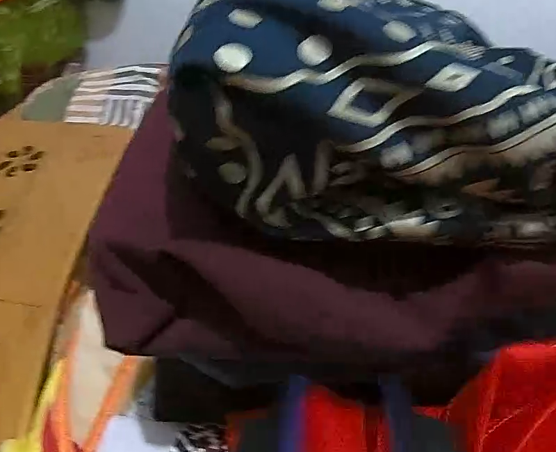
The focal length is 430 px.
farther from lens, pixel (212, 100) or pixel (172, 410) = pixel (172, 410)
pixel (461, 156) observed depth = 11.4 centimeters
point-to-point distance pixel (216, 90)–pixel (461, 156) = 7.0 centimeters
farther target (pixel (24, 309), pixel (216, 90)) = pixel (24, 309)
